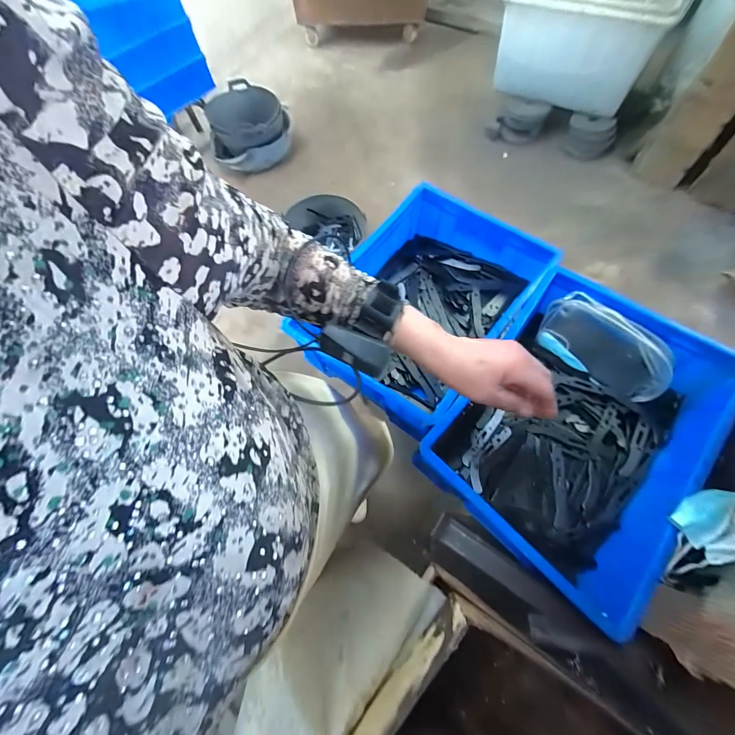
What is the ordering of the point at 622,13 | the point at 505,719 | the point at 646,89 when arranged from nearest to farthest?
1. the point at 505,719
2. the point at 622,13
3. the point at 646,89

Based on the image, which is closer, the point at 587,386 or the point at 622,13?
the point at 587,386

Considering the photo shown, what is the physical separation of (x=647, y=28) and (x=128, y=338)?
2.266m

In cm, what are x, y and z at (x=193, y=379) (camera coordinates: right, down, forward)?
(-8.1, 0.6, 14.9)

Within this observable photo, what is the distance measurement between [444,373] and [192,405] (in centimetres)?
23.4

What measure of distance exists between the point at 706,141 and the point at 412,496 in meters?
1.933

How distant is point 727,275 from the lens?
134.6 cm

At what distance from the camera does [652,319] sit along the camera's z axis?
489 millimetres

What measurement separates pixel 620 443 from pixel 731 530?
0.173 metres

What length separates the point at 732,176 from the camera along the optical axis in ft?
4.485

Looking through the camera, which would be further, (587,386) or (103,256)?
(587,386)

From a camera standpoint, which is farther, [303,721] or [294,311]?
[303,721]

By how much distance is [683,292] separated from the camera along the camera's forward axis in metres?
1.444

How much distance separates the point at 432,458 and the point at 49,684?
381 millimetres

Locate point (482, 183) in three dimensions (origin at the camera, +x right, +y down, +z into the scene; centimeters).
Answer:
(68.3, -109.3, 190.4)

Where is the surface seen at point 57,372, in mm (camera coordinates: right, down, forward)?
(-102, 2, 105)

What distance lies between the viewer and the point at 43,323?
10.2cm

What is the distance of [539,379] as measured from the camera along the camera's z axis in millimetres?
305

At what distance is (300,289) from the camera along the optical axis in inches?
12.25

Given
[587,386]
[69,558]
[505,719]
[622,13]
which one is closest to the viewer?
[69,558]

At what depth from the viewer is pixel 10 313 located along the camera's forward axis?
0.312 ft

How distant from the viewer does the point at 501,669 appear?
420 millimetres

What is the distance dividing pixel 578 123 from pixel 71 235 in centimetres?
229.6
